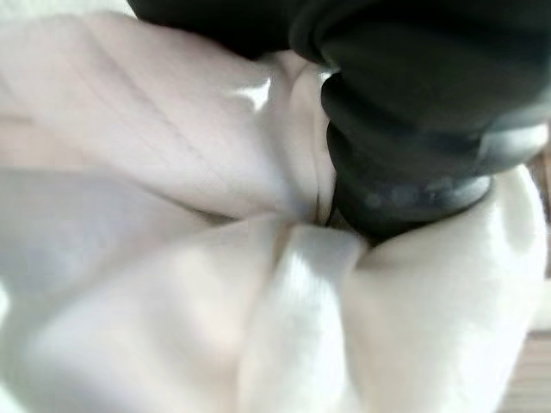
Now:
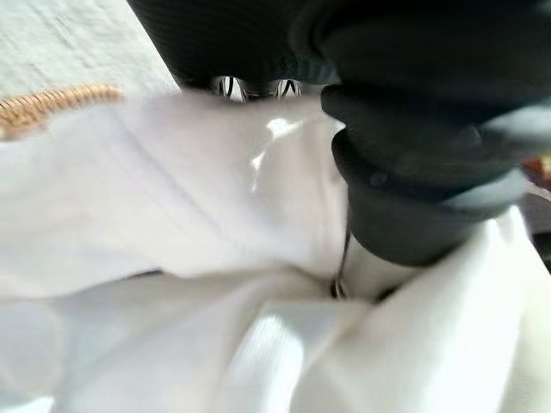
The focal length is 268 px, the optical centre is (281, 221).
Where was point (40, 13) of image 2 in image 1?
out of view
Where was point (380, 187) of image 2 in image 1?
moved
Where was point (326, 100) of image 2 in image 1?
on the gripper
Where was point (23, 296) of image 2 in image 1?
out of view
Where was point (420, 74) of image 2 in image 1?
on the gripper
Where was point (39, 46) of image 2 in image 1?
out of view
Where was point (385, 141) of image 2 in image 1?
on the gripper
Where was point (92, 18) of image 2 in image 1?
out of view
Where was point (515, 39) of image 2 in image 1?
on the gripper
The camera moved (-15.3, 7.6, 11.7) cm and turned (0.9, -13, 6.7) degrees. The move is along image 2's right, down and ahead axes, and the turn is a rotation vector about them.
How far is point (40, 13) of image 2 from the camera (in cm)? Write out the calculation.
Same point in image 1: out of view, so can't triangulate
Estimated depth ≈ 44.6 cm
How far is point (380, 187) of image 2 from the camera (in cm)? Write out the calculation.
Same point in image 1: it moved, so can't triangulate
Estimated depth ≈ 7.6 cm
